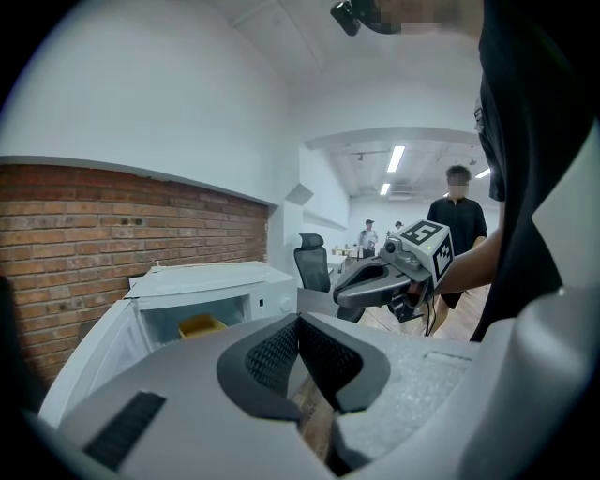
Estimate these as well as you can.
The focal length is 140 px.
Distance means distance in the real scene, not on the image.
1. What distance separates pixel (270, 224) from pixel (379, 154)? Use a full sentence.
Taking depth into account, pixel (270, 224) and pixel (379, 154) are 3.03 m apart.
2. Give the depth of pixel (328, 193) relative to the camera. Use a full sentence.
The camera is separated from pixel (328, 193) by 2.89 m.
3. What's nearer the camera in this picture, pixel (242, 305) or pixel (379, 154)? Use a full sentence.
Comparing how far pixel (242, 305) and pixel (379, 154) are from the camera, the nearer is pixel (242, 305).
4. Pixel (294, 352) and pixel (270, 224): which one is nearer to the camera? Use a full sentence.
Between pixel (270, 224) and pixel (294, 352), the nearer to the camera turns out to be pixel (294, 352).
5. Is it the case that pixel (316, 144) lies farther from the camera than pixel (389, 215)?
nope
